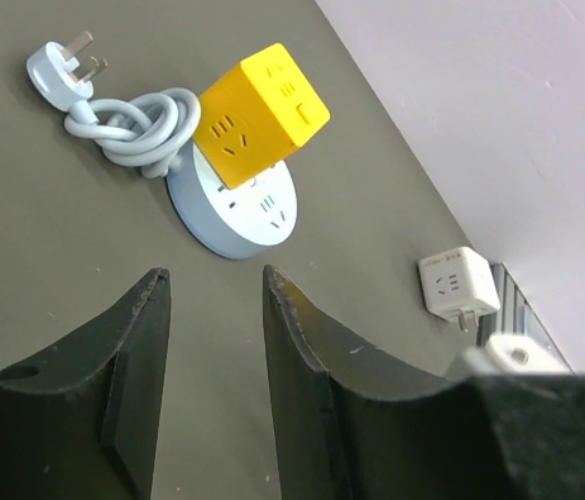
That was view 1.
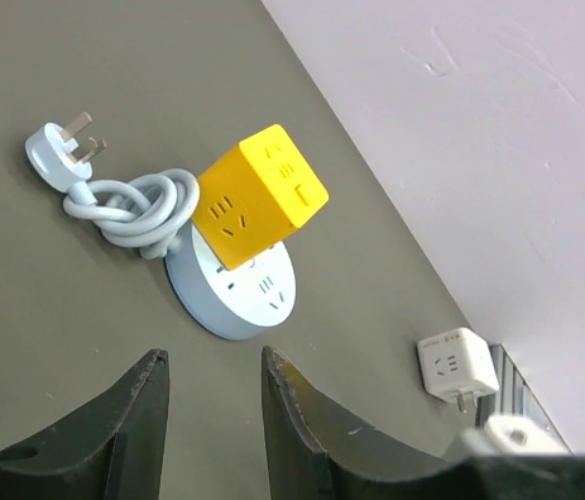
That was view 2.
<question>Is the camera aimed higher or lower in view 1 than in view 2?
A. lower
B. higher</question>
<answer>A. lower</answer>
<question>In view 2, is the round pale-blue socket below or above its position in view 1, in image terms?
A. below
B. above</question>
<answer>A. below</answer>
